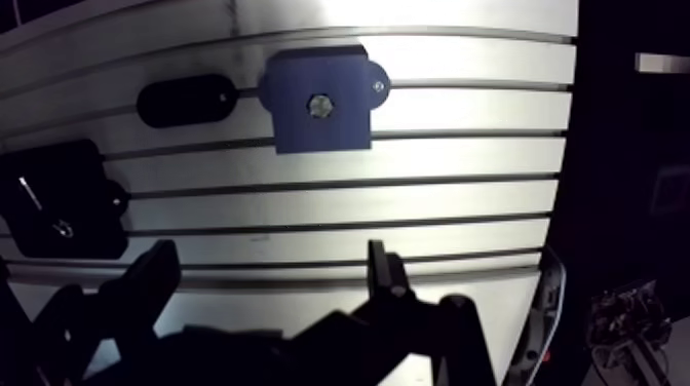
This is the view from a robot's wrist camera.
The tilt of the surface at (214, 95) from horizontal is 9 degrees.
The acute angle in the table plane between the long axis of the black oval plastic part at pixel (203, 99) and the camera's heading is 89 degrees.
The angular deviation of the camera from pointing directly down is 28 degrees.
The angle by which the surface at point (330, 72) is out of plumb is 89 degrees.
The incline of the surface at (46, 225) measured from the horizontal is 3 degrees.
